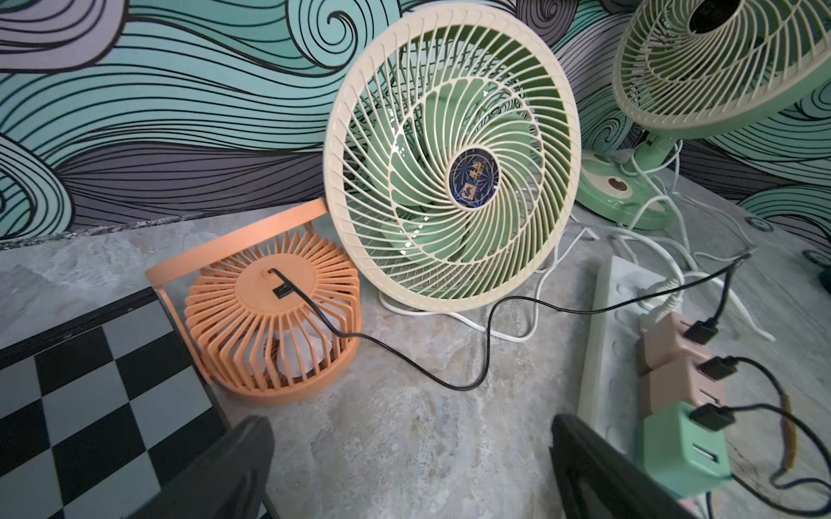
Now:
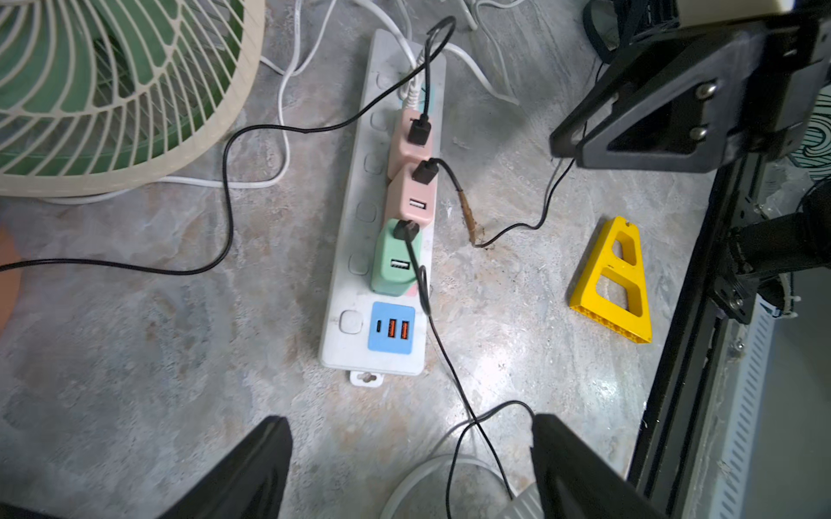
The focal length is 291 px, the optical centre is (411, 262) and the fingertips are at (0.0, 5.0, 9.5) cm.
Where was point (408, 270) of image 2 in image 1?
[717, 464]
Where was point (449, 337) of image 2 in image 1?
out of view
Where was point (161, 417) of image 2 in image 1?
[405, 514]
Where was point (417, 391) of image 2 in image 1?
out of view
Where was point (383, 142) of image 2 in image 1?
[629, 335]
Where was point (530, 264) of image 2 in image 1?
out of view
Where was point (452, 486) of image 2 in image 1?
out of view
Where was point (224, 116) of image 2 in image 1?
[512, 284]
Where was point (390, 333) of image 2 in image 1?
out of view
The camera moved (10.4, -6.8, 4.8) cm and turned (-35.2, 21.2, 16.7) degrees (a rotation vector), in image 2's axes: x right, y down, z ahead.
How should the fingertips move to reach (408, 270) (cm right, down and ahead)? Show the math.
Same point in image 1: (717, 464)
Lens distortion: small
Corrected for the turn = (717, 464) rotated by (35.2, -21.2, -16.7) degrees = (538, 191)
Parallax in x = 538 - 408 = 130 px
Pixels from centre = 538 - 411 = 127 px
Depth = (focal length * move right - pixels from centre * move ahead) / parallax = (291 * 10.4 - 127 * 4.8) / 130 = (3026.4 - 609.6) / 130 = 2416.8 / 130 = 18.6 cm
Right of the camera = (x - centre x) * depth / focal length = (408 - 411) * 18.6 / 291 = -0.2 cm
Down from the camera = (y - centre y) * depth / focal length = (270 - 262) * 18.6 / 291 = 0.5 cm
From the fingertips = (right, down, depth) - fingertips = (-0.2, 0.5, 18.6) - (0.0, 5.0, 9.5) = (-0.2, -4.5, 9.1) cm
Between the fingers? no
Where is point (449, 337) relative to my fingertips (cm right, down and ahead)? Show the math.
Same point in image 1: out of view, so can't triangulate
Estimated depth ~ 26.0 cm
Right of the camera ~ 3.4 cm
Down from the camera ~ 6.4 cm
From the fingertips = (right, down, depth) - fingertips = (3.4, 6.4, 26.0) - (0.0, 5.0, 9.5) = (3.4, 1.4, 16.5) cm
Between the fingers? no
